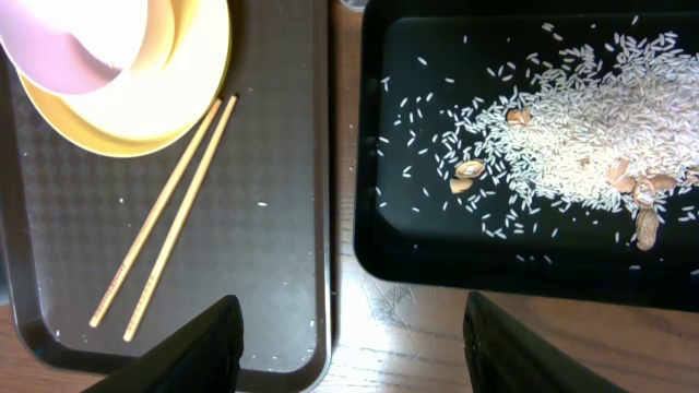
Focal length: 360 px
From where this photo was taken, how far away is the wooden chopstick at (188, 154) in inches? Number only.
11.2
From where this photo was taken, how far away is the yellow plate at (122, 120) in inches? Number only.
11.3
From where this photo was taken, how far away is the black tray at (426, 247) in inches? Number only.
10.4
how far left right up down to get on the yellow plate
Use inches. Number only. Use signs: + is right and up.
-7.3, +0.3
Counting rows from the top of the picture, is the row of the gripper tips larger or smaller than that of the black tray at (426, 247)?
larger
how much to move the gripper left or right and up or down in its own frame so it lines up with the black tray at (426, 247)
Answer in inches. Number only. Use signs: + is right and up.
+2.3, -2.9
